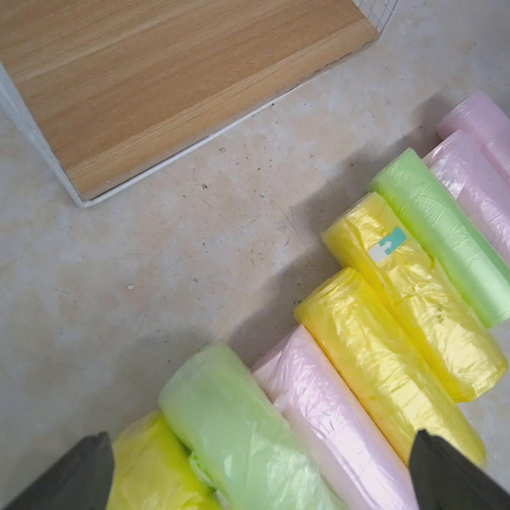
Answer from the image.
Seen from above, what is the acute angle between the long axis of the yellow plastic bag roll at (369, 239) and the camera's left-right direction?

roughly 51 degrees

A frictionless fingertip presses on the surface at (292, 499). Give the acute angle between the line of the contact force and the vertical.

roughly 5 degrees

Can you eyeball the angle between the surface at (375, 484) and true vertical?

roughly 87 degrees

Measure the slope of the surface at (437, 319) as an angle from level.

roughly 9 degrees

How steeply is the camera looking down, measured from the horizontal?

roughly 73 degrees

